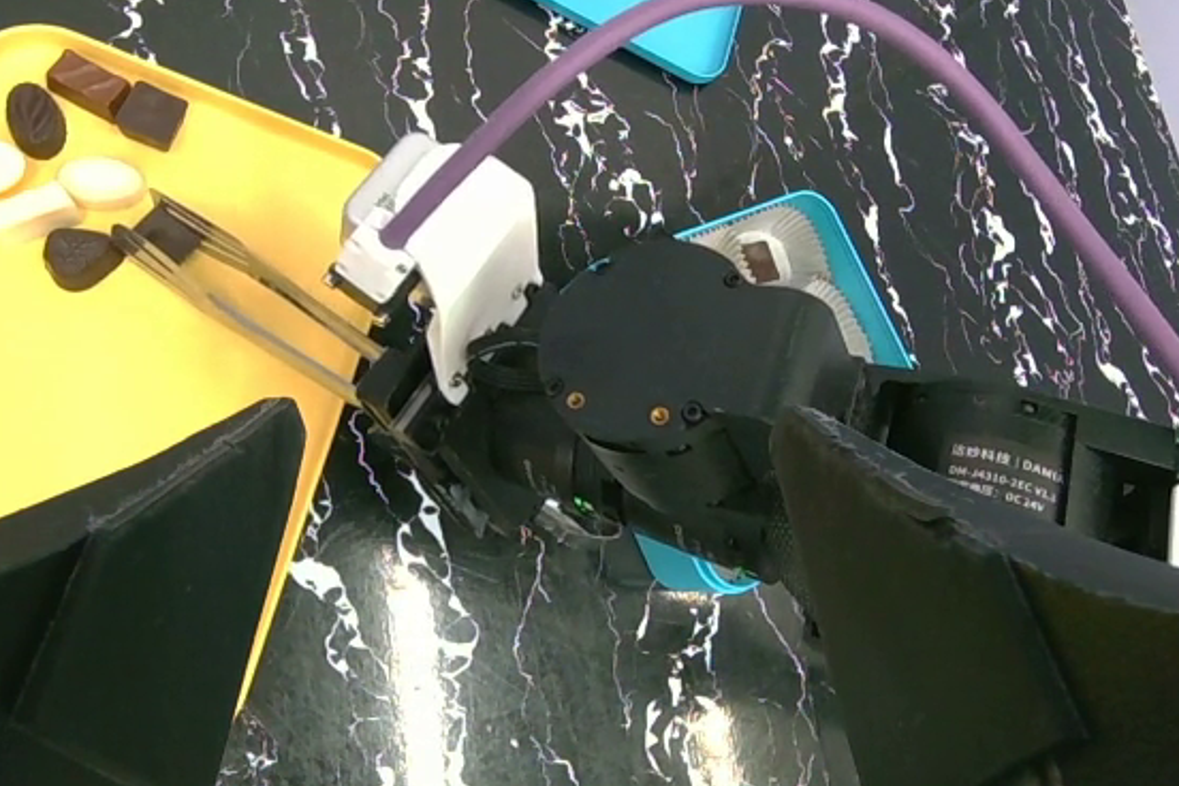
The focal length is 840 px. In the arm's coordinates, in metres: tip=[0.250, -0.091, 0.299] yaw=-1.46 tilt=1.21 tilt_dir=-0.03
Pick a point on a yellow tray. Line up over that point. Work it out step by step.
Yellow tray: pixel (16, 389)
Going straight down, the gripper lands at: (330, 524)
Gap right in the image ≈ -0.144 m
Gap up in the image ≈ 0.053 m
Image right, in the arm's axes = (cos(yaw), sin(yaw)) = (cos(-1.46), sin(-1.46)) = (0.111, -0.994)
Image up, in the arm's axes = (-sin(yaw), cos(yaw)) = (0.994, 0.111)
Move = gap right · image right + gap up · image up = -0.144 · (0.111, -0.994) + 0.053 · (0.994, 0.111) = (0.037, 0.149) m
New position = tip + move = (0.250, -0.091) + (0.037, 0.149) = (0.287, 0.058) m
Distance to move = √(0.037² + 0.149²) = 0.154 m
Already lined up (within 0.02 m)? 0.154 ≥ 0.02, so no
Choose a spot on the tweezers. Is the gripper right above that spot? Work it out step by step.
Tweezers: pixel (225, 246)
Going straight down, the gripper lands at: (330, 524)
Gap right in the image ≈ -0.064 m
Gap up in the image ≈ 0.135 m
Image right, in the arm's axes = (cos(yaw), sin(yaw)) = (cos(-1.46), sin(-1.46)) = (0.111, -0.994)
Image up, in the arm's axes = (-sin(yaw), cos(yaw)) = (0.994, 0.111)
Move = gap right · image right + gap up · image up = -0.064 · (0.111, -0.994) + 0.135 · (0.994, 0.111) = (0.127, 0.079) m
New position = tip + move = (0.250, -0.091) + (0.127, 0.079) = (0.377, -0.012) m
Distance to move = √(0.127² + 0.079²) = 0.150 m
Lined up (within 0.02 m)? 0.150 ≥ 0.02, so no
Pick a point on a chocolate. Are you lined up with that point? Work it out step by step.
Chocolate: pixel (77, 80)
Going straight down, the gripper lands at: (330, 524)
Gap right in the image ≈ -0.142 m
Gap up in the image ≈ 0.206 m
Image right, in the arm's axes = (cos(yaw), sin(yaw)) = (cos(-1.46), sin(-1.46)) = (0.111, -0.994)
Image up, in the arm's axes = (-sin(yaw), cos(yaw)) = (0.994, 0.111)
Move = gap right · image right + gap up · image up = -0.142 · (0.111, -0.994) + 0.206 · (0.994, 0.111) = (0.189, 0.164) m
New position = tip + move = (0.250, -0.091) + (0.189, 0.164) = (0.439, 0.073) m
Distance to move = √(0.189² + 0.164²) = 0.250 m
Lined up (within 0.02 m)? 0.250 ≥ 0.02, so no
